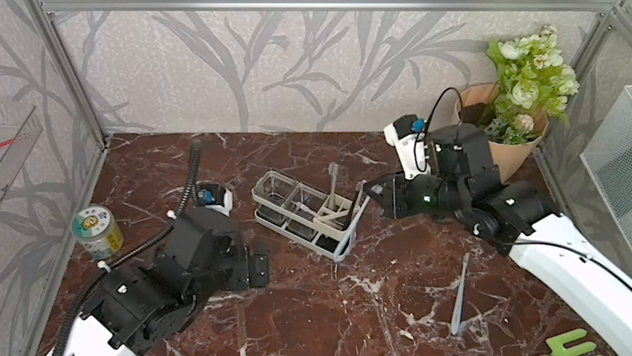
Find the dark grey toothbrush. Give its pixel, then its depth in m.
(333, 167), 0.918 m
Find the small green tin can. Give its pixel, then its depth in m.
(95, 229), 0.950 m
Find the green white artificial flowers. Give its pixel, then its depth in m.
(536, 87), 0.935 m
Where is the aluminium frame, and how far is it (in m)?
(627, 31), 0.949 m
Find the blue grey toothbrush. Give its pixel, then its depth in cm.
(456, 319), 90.7 cm
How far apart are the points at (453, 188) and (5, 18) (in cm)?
87.6
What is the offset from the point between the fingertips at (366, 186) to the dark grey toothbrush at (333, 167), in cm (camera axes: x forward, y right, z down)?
15.2, -4.4, -3.5
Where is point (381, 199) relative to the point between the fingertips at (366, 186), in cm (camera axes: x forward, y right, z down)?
-3.9, 1.7, 1.9
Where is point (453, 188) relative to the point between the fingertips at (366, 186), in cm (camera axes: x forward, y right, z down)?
-14.8, 9.4, -0.1
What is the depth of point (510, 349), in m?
0.88
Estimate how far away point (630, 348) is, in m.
0.44
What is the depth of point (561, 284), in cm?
49.4
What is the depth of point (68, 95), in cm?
112.0
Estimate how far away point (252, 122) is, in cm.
124.7
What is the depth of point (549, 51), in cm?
94.7
